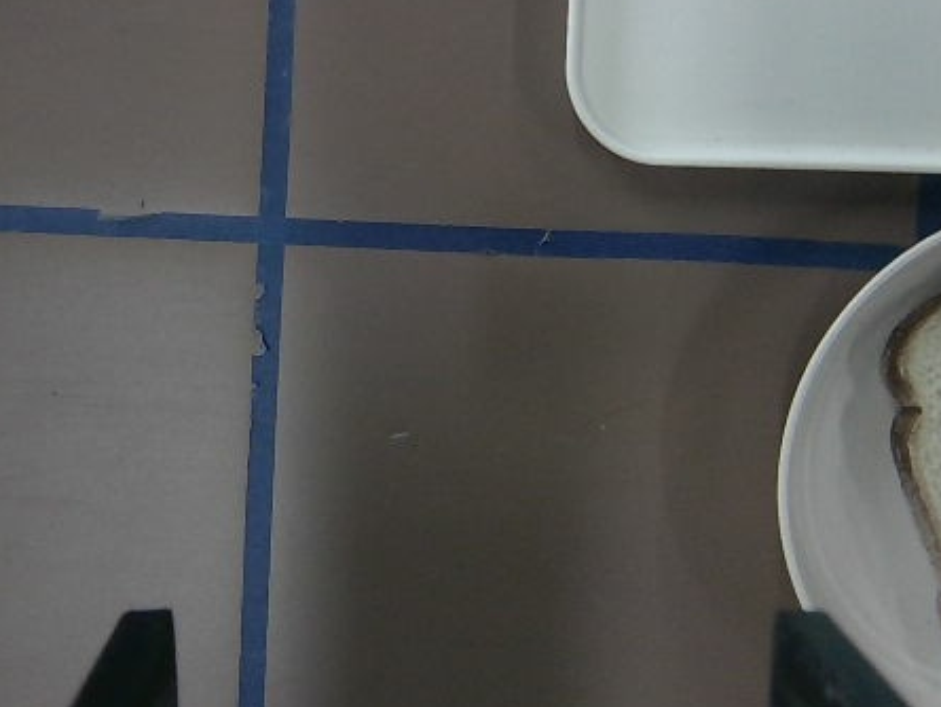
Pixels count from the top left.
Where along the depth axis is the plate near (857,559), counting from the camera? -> Its depth is about 35.7cm.
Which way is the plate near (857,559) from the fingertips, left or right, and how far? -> Something like 15.6cm right.
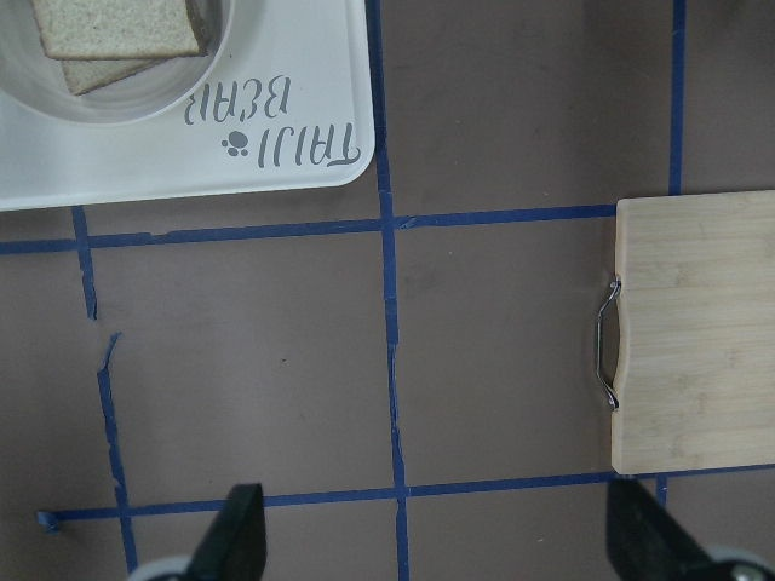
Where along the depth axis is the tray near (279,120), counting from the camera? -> Its depth is about 43.9cm.
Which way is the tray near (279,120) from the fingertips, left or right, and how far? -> Something like 9.9cm left.
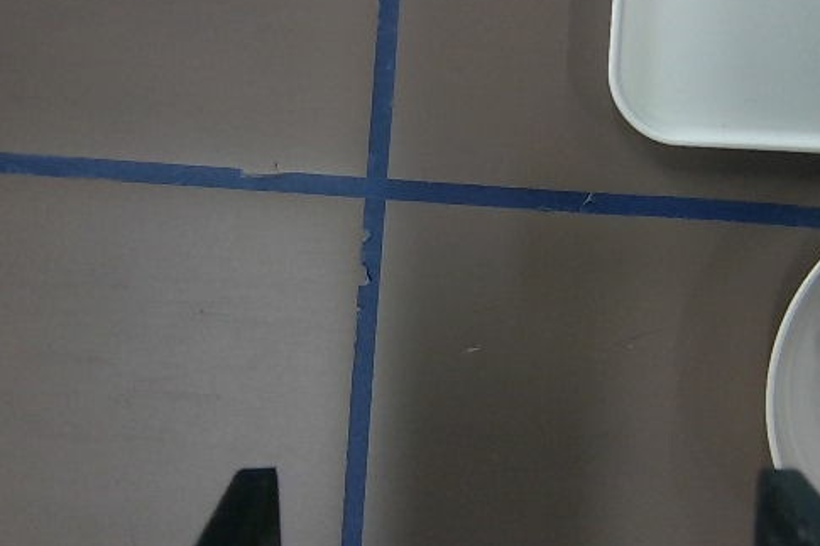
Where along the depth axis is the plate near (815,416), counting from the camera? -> Its depth is about 36.8cm.
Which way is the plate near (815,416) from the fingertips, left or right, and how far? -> Something like 15.7cm right.
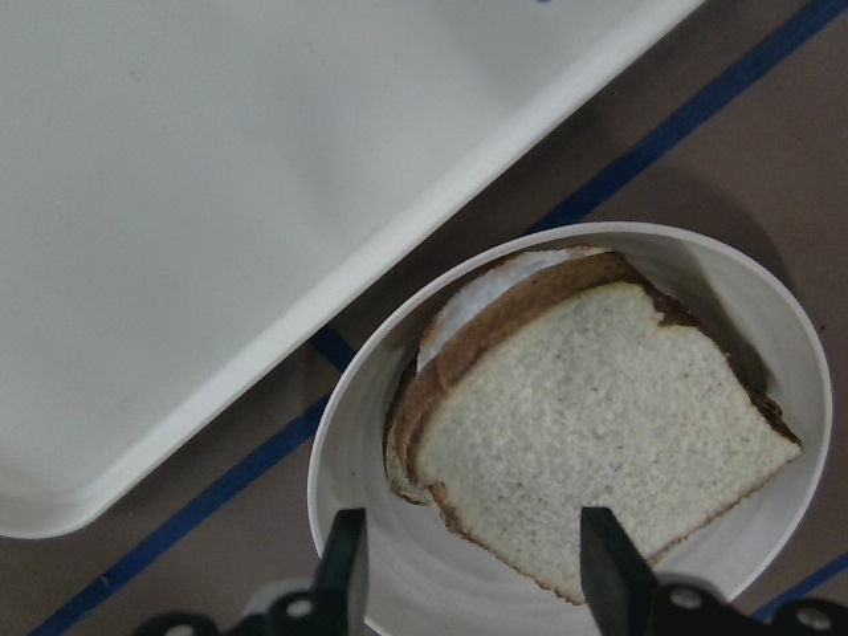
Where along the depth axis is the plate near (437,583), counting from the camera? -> Its depth is about 25.9cm.
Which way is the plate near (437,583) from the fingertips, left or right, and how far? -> Something like 0.7cm left.
